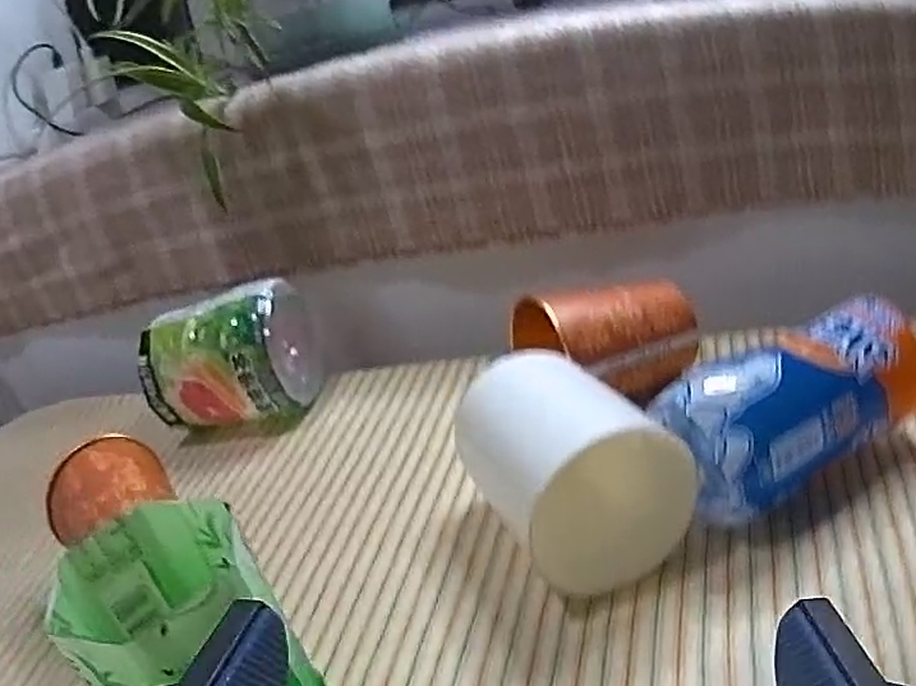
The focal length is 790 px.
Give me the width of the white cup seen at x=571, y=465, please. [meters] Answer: 0.065
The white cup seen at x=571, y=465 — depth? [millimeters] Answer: 272
